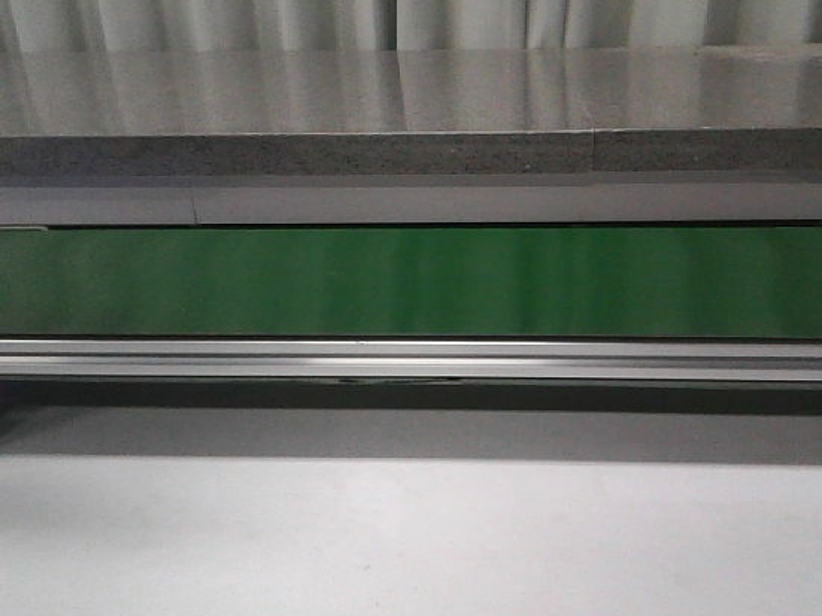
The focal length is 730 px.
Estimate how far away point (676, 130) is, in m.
0.637
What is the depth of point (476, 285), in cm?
41.1
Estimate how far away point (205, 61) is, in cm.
125.9
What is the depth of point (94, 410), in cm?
42.3
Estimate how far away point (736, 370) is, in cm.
35.8
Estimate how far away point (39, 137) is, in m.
0.663
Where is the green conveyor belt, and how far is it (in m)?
(654, 282), 0.406 m
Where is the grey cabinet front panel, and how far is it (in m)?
(427, 197), 0.692 m
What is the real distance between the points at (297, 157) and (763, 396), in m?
0.440
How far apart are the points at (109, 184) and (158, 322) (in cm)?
39.3
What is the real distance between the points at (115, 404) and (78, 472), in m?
0.066
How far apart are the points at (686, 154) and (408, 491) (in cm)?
42.2
